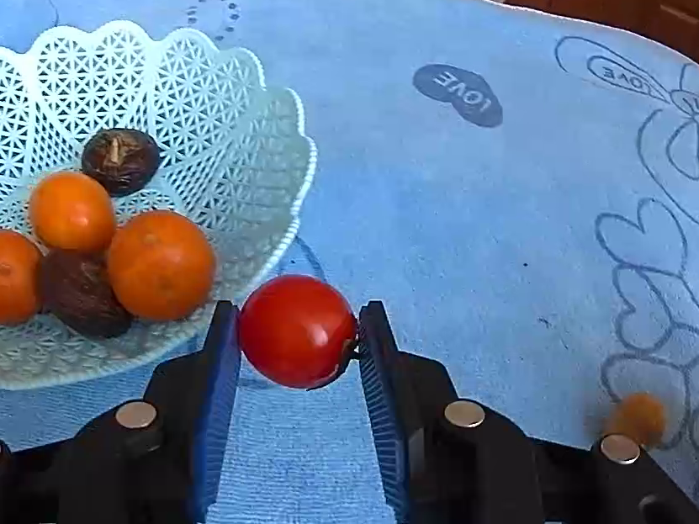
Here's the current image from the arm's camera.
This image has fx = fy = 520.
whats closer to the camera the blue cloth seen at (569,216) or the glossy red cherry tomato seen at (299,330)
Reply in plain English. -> I'd say the glossy red cherry tomato.
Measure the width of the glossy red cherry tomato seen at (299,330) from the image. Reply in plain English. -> Approximately 2.7 centimeters.
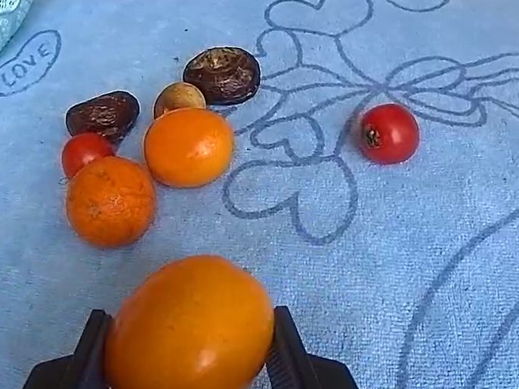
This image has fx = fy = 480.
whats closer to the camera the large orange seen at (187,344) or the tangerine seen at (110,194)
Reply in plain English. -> I'd say the large orange.
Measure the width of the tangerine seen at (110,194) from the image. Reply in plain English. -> Approximately 3.8 centimeters.
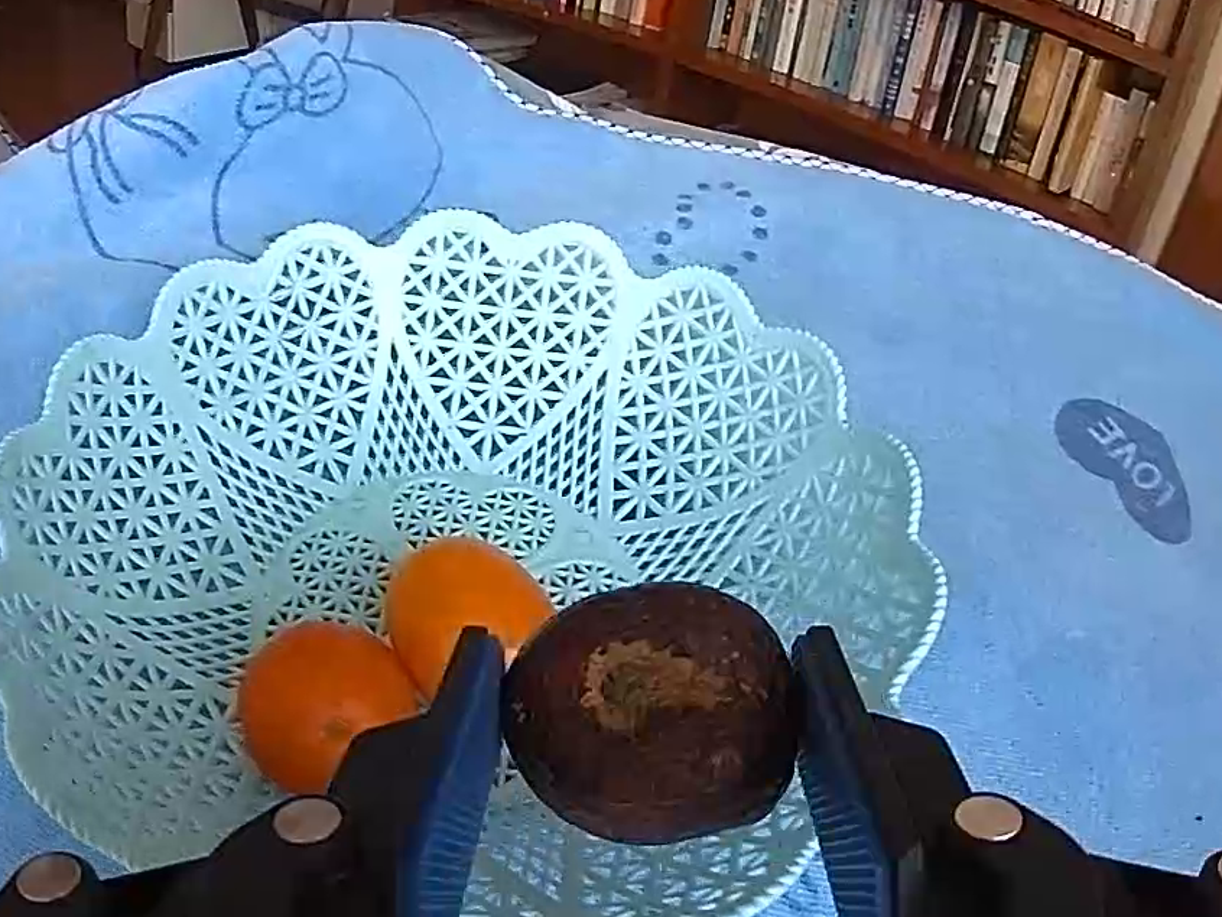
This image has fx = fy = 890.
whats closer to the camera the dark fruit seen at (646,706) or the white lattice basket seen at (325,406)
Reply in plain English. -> I'd say the dark fruit.
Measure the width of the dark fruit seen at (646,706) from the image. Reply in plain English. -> Approximately 3.5 centimeters.
